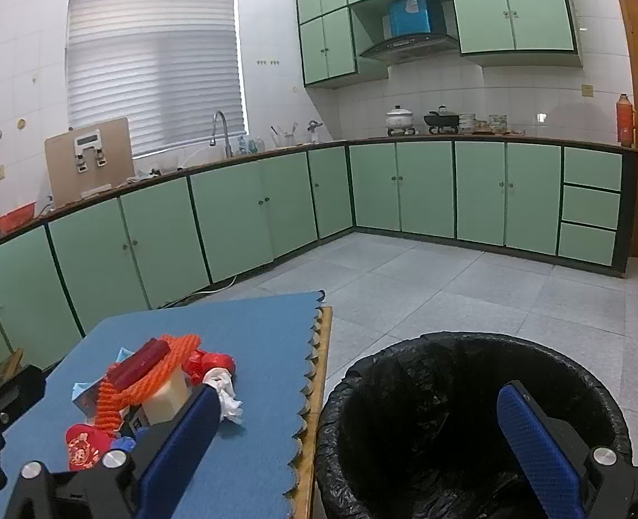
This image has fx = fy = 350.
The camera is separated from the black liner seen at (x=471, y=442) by 16.7 inches.
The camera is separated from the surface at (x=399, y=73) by 106.3 inches.
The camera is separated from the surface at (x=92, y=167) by 64.5 inches.
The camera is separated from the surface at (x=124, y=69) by 74.0 inches.
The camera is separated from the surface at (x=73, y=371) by 20.3 inches.
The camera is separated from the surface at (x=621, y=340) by 39.6 inches.
